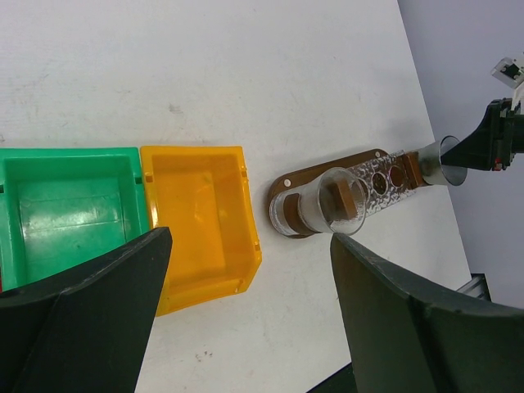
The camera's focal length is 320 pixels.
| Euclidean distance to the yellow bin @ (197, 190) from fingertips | 291 mm |
